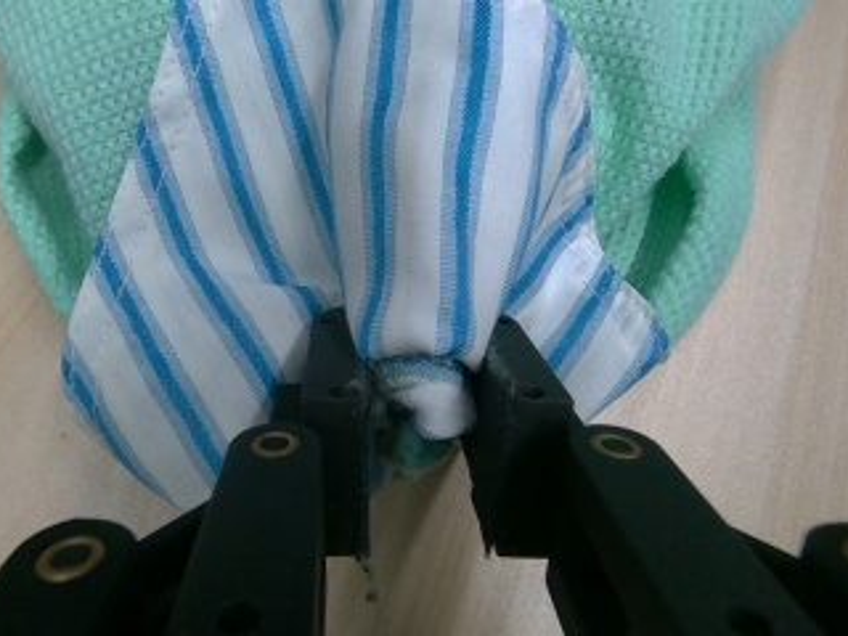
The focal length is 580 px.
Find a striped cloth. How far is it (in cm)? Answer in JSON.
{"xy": [359, 176], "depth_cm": 8.2}
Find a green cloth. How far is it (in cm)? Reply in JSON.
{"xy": [674, 51], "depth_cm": 9.4}
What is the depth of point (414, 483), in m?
0.110
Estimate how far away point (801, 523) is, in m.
0.110
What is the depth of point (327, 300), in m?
0.098
